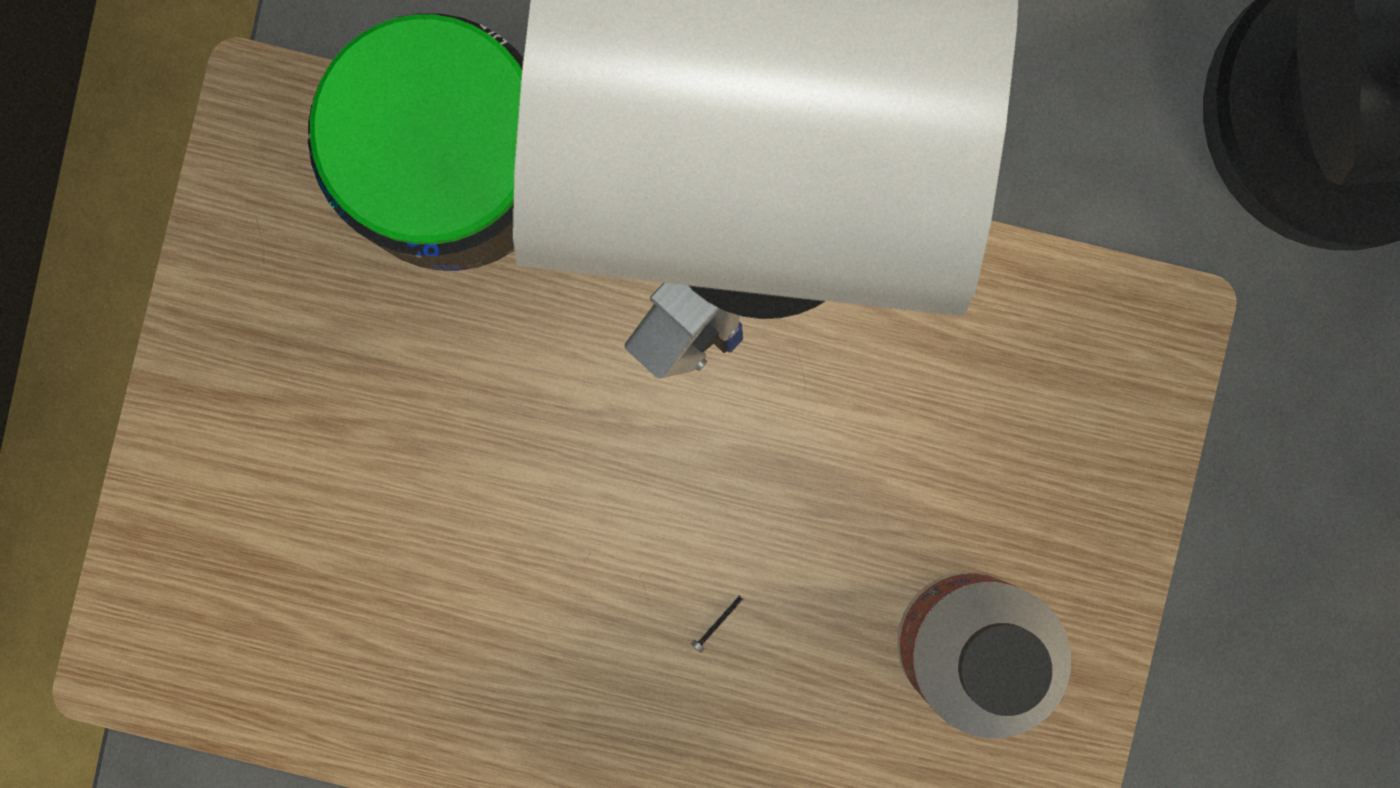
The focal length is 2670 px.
(1) Estimate the distance between the camera and the surface at x=672, y=243. Reply in plain English.
Solution: The camera is separated from the surface at x=672, y=243 by 62.7 centimeters.
(2) What's the as-the-crow-flies distance from the surface at x=463, y=120 to the surface at x=326, y=440? Reply in plain English.
Solution: The real-world distance between the surface at x=463, y=120 and the surface at x=326, y=440 is approximately 16.3 centimeters.
(3) The jar at x=422, y=139 is how far from the camera? Reply in plain English.
Solution: The jar at x=422, y=139 is at a depth of 91.2 centimeters.
(4) What's the camera depth reading for the bolt at x=717, y=624? Reply in plain English.
Solution: The bolt at x=717, y=624 appears at a camera distance of 101.0 centimeters.
(5) Where along the depth axis is the bottle at x=984, y=654, counting from the camera? Reply in plain English.
Solution: As far as I can tell, the bottle at x=984, y=654 is 88.2 centimeters from the camera.
(6) So how far is the bolt at x=717, y=624 from the bottle at x=984, y=654? Reply in plain English.
Solution: From the bolt at x=717, y=624 to the bottle at x=984, y=654 it is 15.4 centimeters.
(7) Check whether the surface at x=326, y=440 lies at a greater depth than the surface at x=82, y=514.
Solution: no
